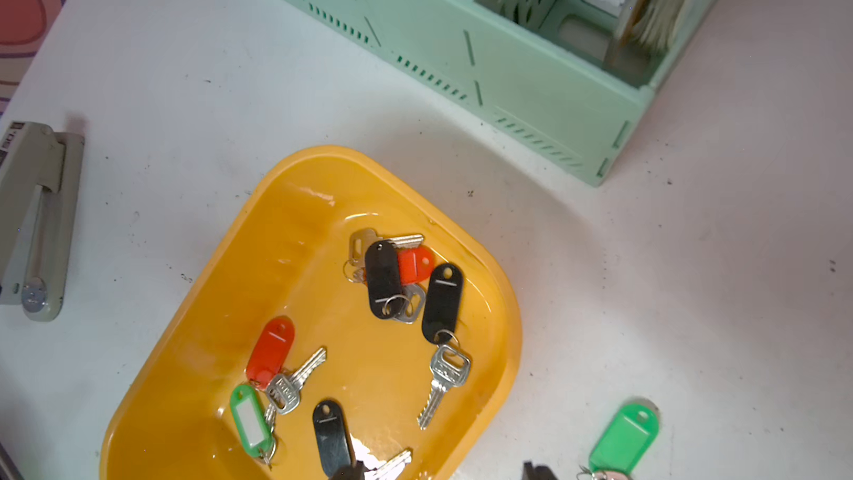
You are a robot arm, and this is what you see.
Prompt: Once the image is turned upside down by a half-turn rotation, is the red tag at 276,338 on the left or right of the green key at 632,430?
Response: right

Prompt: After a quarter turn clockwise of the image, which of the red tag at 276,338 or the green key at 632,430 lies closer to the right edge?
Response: the red tag

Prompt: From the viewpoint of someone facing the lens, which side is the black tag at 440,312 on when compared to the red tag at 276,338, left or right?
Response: left

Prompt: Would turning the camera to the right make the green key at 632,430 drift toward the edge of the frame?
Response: no

